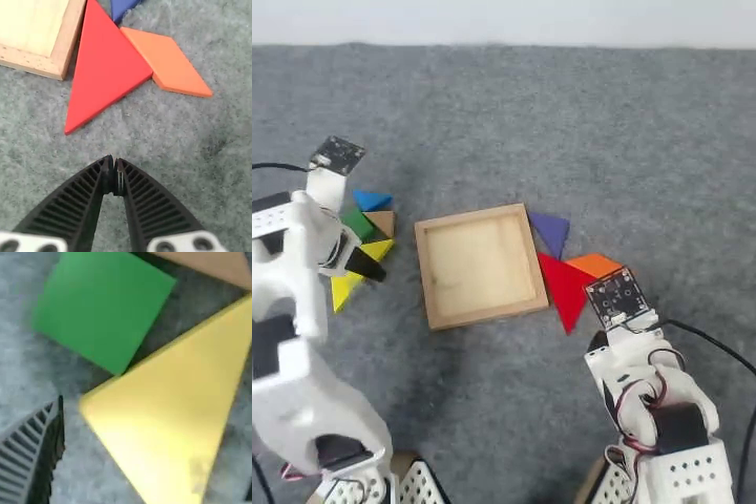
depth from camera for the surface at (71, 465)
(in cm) 13.6 cm
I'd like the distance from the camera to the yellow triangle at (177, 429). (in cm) 11.9 cm
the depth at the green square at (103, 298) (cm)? 10.9 cm
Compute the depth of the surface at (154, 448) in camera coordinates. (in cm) 12.1 cm
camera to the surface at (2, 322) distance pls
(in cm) 12.1 cm
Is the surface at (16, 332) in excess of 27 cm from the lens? no
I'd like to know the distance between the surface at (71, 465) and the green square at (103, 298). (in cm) 6.6 cm
